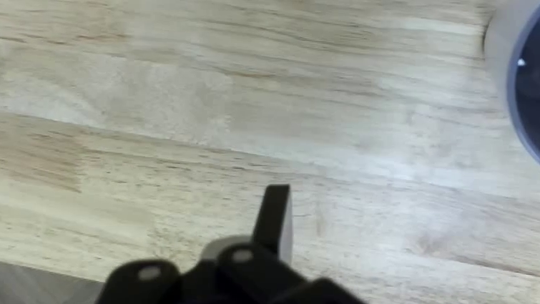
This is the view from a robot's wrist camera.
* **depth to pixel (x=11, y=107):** 39.3 cm
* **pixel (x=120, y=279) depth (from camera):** 11.1 cm
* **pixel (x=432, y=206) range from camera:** 33.3 cm
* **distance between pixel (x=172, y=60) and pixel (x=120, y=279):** 25.6 cm
